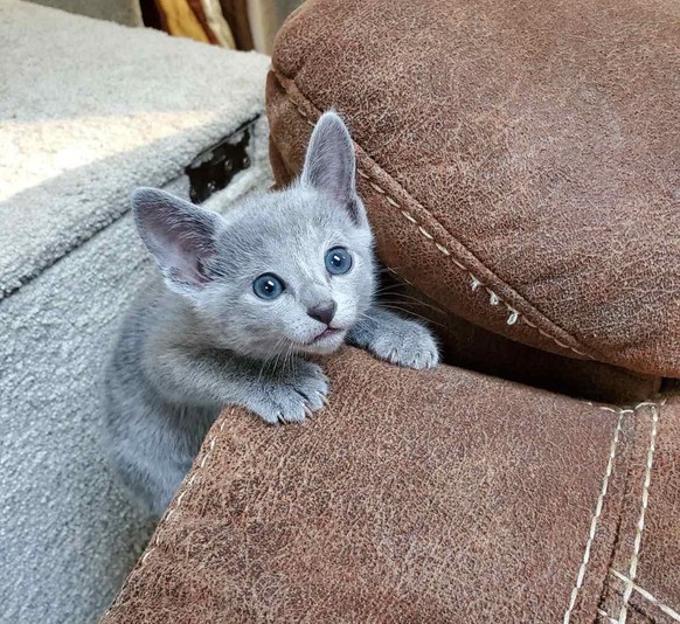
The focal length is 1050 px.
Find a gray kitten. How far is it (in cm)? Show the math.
Position in the image: (245, 316)
Edges: (112, 459), (358, 196)
Size in the image = √((358 − 112)² + (459 − 196)²) = 360 px
Actual size ≈ 13.5 cm
Depth = focal length × actual size / size in the image = 1050 × 13.5 / 360 = 39.4 cm
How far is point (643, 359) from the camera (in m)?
0.343
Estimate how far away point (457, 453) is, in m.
0.327
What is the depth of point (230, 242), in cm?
39.1
